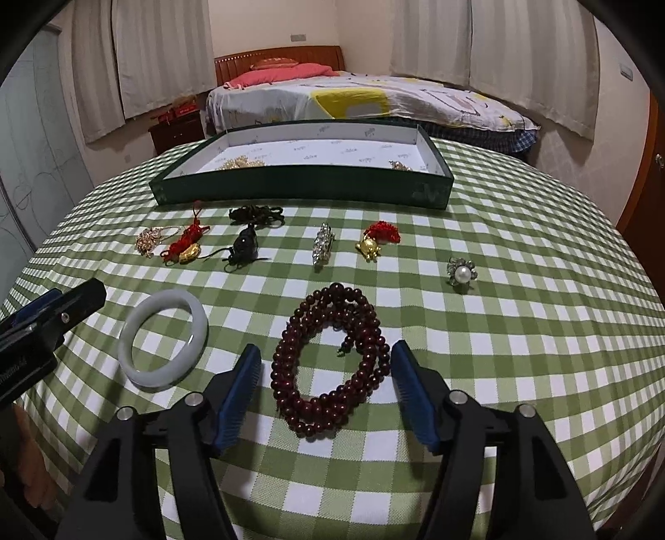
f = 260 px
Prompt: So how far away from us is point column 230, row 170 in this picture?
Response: approximately 0.218 m

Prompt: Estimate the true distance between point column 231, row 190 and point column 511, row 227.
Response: approximately 0.285 m

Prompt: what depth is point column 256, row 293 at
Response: approximately 0.158 m

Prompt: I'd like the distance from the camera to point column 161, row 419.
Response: approximately 0.063 m

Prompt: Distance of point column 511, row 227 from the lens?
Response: approximately 0.197 m

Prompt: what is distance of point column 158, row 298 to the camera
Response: approximately 0.149 m

